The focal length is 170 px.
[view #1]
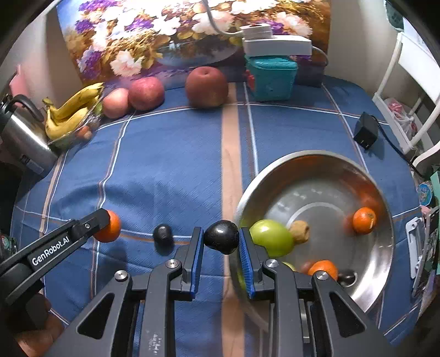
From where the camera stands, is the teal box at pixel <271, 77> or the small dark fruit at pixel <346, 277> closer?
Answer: The small dark fruit.
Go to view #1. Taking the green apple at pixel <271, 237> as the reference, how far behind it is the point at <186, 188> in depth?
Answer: Around 6.1 cm.
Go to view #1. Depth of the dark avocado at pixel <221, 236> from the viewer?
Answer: Around 11.6 cm.
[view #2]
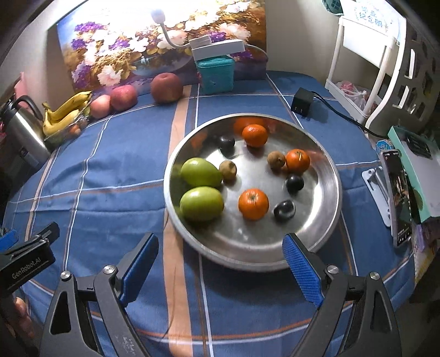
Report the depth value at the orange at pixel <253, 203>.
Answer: Around 18.3 cm.
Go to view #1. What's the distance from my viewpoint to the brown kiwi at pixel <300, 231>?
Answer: Around 16.4 cm.
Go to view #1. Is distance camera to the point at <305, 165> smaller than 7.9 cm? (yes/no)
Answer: No.
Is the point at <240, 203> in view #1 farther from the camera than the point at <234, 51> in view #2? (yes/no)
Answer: No.
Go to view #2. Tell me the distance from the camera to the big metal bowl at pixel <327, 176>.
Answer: Around 20.4 cm.
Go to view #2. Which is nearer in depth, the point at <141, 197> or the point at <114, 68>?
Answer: The point at <141, 197>.
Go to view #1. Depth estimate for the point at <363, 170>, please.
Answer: Around 17.0 cm.
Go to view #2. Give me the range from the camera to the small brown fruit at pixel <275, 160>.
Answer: Around 22.4 cm.
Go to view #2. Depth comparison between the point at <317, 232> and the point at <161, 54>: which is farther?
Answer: The point at <161, 54>.
